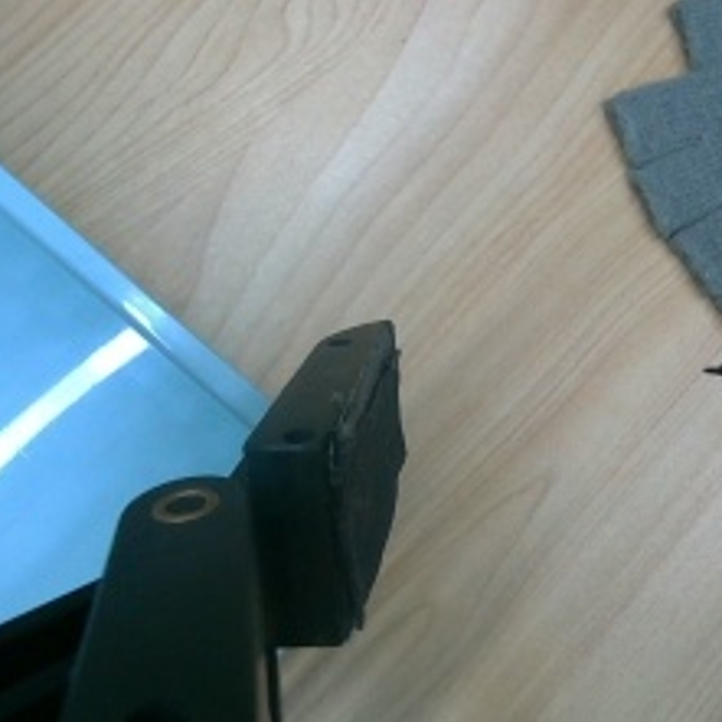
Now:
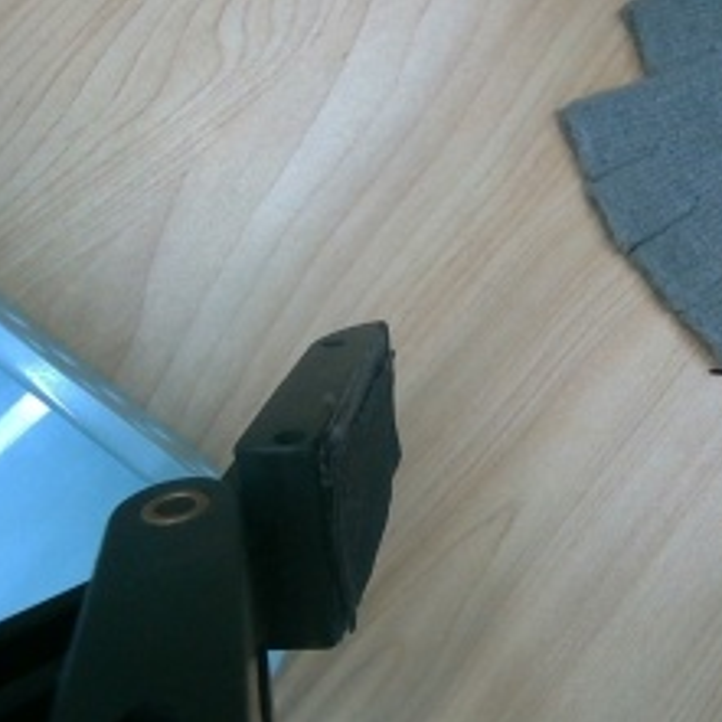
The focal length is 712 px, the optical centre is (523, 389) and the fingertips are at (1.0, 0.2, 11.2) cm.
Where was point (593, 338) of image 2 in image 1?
[631, 318]
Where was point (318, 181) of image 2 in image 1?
[373, 157]
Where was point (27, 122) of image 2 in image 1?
[103, 91]
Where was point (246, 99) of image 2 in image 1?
[308, 78]
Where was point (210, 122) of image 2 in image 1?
[274, 98]
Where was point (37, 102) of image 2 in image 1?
[113, 73]
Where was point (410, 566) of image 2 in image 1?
[444, 530]
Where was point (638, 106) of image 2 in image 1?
[683, 98]
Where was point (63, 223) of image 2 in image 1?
[131, 187]
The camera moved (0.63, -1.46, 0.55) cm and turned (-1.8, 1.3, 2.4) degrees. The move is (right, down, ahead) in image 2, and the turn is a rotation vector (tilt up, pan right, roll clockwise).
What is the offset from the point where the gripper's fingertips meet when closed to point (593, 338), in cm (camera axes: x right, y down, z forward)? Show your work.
Same point in image 1: (631, 318)
Lens distortion: small
With the camera's turn undone = (631, 318) rotated by (1.8, -1.3, -2.4) degrees = (611, 291)
Shift in y = 291 - 338 = -47 px
Pixels from centre = 291 - 389 = -98 px
Depth = (focal length · move down - pixels from centre · move ahead) / shift = (712 · (-1.46) - (-98) · 0.55) / (-47) = (-1039.52 - (-53.9)) / (-47) = -985.62 / (-47) = 21.0 cm
Right of the camera = (x - centre x) · depth / focal length = (593 - 523) · 21.0 / 712 = 2.1 cm
Down from the camera = (y - centre y) · depth / focal length = (338 - 389) · 21.0 / 712 = -1.5 cm
Offset = (right, down, depth) - fingertips = (2.1, -1.5, 21.0) - (1.0, 0.2, 11.2) = (1.1, -1.7, 9.8) cm
Between the fingers? no
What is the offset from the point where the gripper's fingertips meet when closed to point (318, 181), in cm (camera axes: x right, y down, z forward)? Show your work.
Same point in image 1: (373, 157)
Lens distortion: small
With the camera's turn undone = (373, 157) rotated by (1.8, -1.3, -2.4) degrees = (344, 138)
Shift in y = 138 - 181 = -43 px
Pixels from centre = 138 - 389 = -251 px
Depth = (focal length · move down - pixels from centre · move ahead) / shift = (712 · (-1.46) - (-251) · 0.55) / (-43) = (-1039.52 - (-138.05)) / (-43) = -901.47 / (-43) = 21.0 cm
Right of the camera = (x - centre x) · depth / focal length = (318 - 523) · 21.0 / 712 = -6.0 cm
Down from the camera = (y - centre y) · depth / focal length = (181 - 389) · 21.0 / 712 = -6.1 cm
Offset = (right, down, depth) - fingertips = (-6.0, -6.1, 21.0) - (1.0, 0.2, 11.2) = (-7.0, -6.3, 9.8) cm
Between the fingers? no
